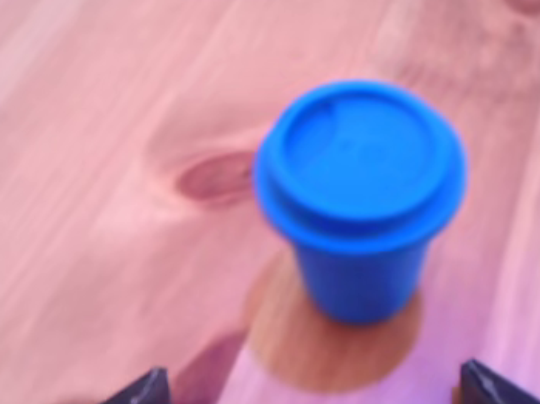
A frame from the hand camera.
The z-distance from the camera to the surface at (460, 350) is 0.14 m.
The surface at (198, 341) is more remote from the camera than the surface at (395, 164) by 0.03 m.
The surface at (167, 50) has a depth from the camera of 0.20 m.
The distance from the camera to the surface at (351, 377) comes out to 0.14 m.
The estimated depth of the surface at (101, 273) from the camera is 0.16 m.
